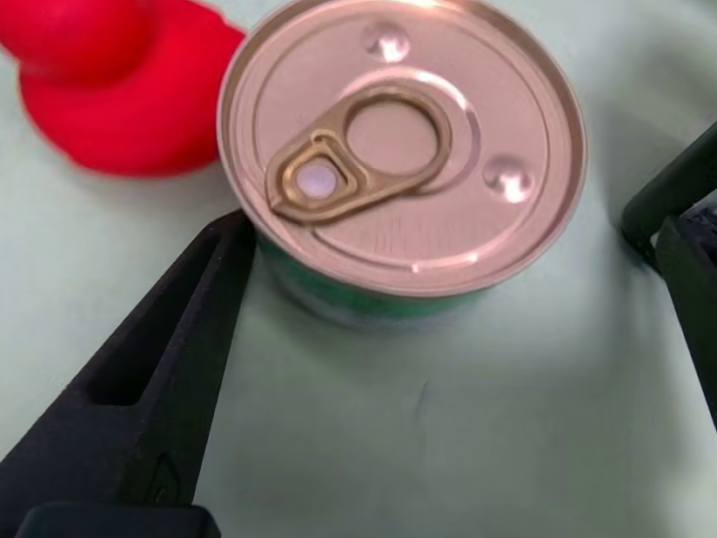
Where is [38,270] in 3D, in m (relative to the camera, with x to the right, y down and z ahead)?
(-0.064, 0.000, 0.120)

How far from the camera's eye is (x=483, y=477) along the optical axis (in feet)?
0.365

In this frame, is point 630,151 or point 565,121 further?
point 630,151

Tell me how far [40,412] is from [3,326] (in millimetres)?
19

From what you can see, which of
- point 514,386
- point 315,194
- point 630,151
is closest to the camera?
point 315,194

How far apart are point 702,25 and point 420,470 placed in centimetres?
14.6

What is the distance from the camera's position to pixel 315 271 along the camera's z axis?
0.093 m

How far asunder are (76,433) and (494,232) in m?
0.067

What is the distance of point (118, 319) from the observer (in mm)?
117

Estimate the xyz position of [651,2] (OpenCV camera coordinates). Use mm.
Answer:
(84, -77, 154)

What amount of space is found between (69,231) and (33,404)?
1.39 inches

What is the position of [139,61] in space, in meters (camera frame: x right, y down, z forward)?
(-0.044, -0.042, 0.117)

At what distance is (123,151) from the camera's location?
0.121 meters

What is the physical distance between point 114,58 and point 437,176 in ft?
0.224

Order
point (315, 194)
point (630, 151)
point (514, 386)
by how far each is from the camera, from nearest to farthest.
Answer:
point (315, 194), point (514, 386), point (630, 151)

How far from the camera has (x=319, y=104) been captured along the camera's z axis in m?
0.099

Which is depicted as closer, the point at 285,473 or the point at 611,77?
the point at 285,473

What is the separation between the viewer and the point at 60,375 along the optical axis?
0.113m

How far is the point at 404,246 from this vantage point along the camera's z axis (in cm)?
9.3

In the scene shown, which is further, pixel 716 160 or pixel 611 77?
pixel 611 77

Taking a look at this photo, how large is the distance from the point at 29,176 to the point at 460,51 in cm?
9.4

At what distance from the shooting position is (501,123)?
0.325 ft

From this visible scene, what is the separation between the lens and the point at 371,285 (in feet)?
0.298
